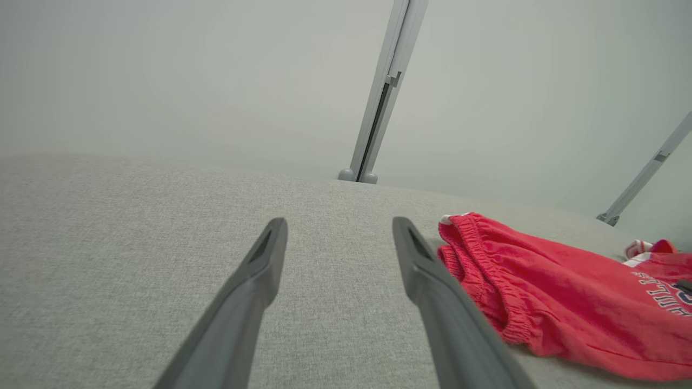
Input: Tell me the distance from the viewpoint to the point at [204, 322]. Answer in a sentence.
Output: The distance between the lens and the point at [204, 322] is 6 cm.
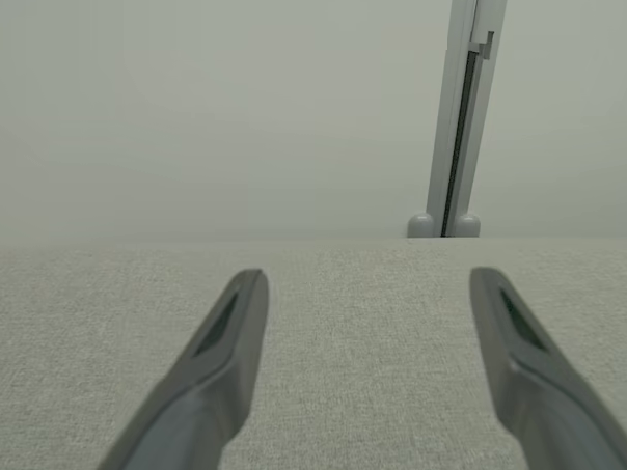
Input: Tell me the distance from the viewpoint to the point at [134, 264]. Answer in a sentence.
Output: The distance between the lens and the point at [134, 264] is 40 cm.
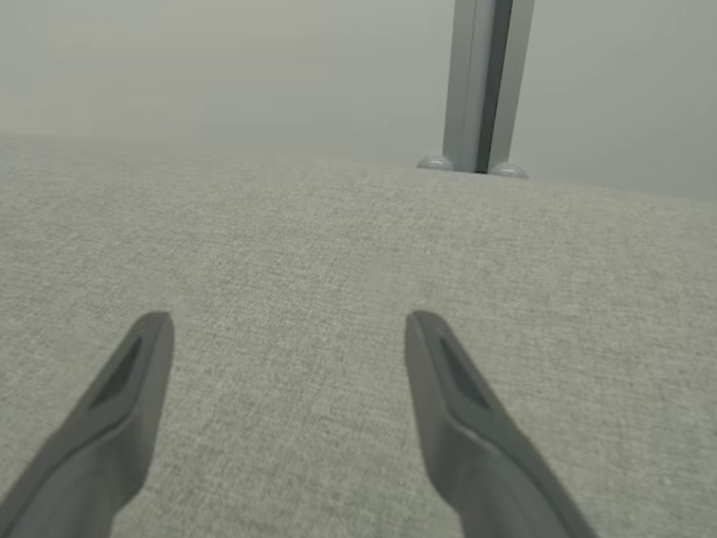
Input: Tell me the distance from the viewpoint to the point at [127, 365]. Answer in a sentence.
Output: The distance between the lens and the point at [127, 365] is 9 cm.
